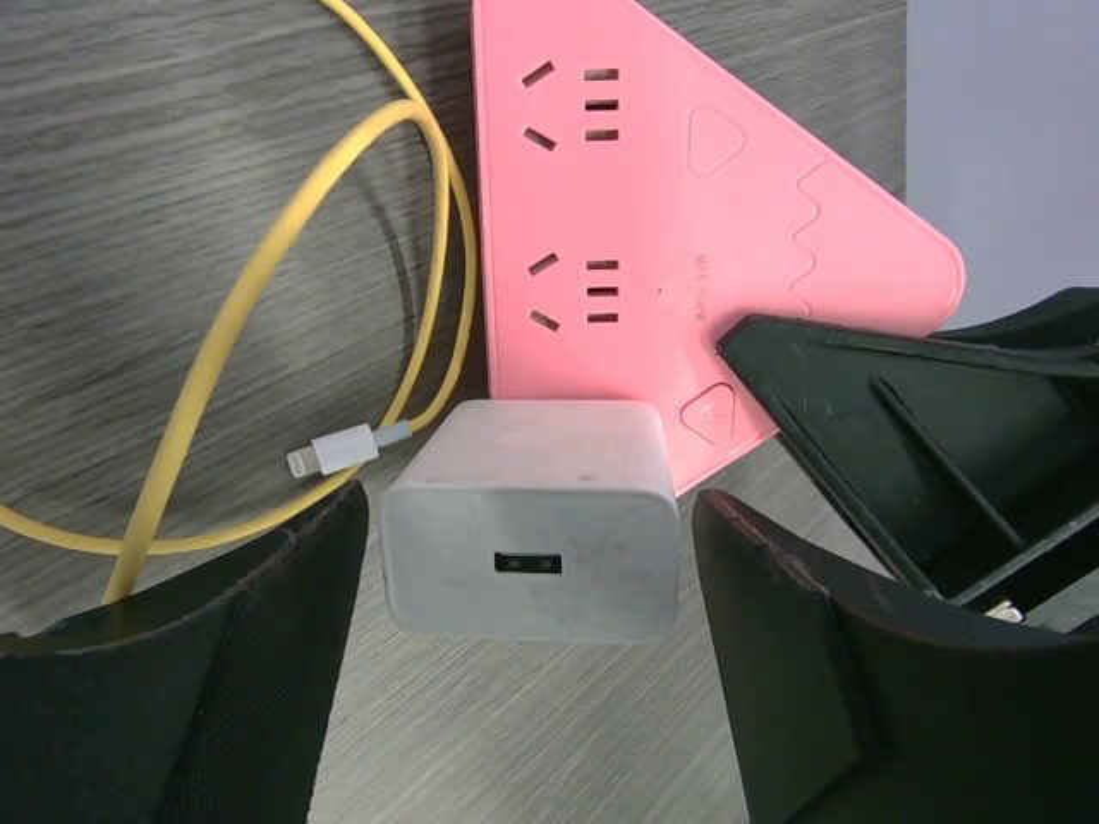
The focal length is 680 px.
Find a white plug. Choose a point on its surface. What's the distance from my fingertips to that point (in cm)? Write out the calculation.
Where the fingertips would meet: pixel (536, 498), depth ≈ 14.9 cm
White plug: pixel (526, 541), depth ≈ 11.6 cm
Ahead = object depth - fingertip depth = 11.6 - 14.9 = -3.3 cm
Right of the fingertips ≈ -0.1 cm
Down from the fingertips ≈ 0.3 cm
Straight-line distance = √(ahead² + right² + down²) = √((-3.3)² + (-0.1)² + 0.3²) = 3.3 cm
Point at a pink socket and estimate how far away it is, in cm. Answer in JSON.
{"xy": [687, 224], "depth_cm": 15.3}
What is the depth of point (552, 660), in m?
0.239
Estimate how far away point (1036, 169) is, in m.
0.337
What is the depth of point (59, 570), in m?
0.135
